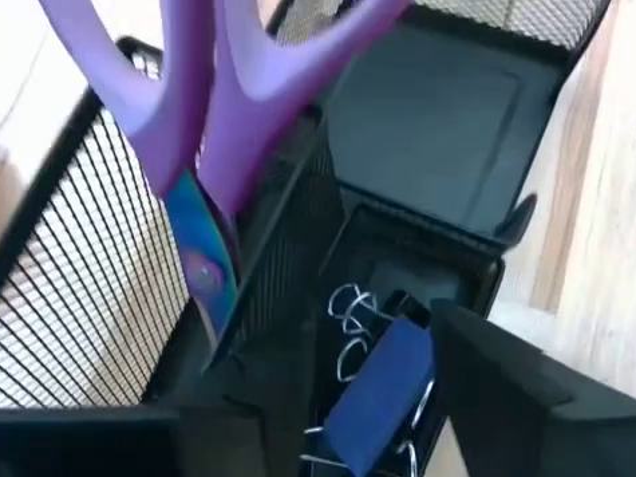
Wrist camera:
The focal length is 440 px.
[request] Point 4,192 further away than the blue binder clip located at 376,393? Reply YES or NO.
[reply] YES.
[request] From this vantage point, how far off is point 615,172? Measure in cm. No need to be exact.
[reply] 18 cm, roughly.
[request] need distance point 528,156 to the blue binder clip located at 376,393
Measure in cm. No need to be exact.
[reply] Somewhere around 12 cm.
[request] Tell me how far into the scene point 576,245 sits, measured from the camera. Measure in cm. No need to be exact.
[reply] Close to 17 cm.
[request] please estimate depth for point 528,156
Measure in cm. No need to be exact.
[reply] Looks like 18 cm.
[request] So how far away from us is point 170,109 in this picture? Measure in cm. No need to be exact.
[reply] About 9 cm.
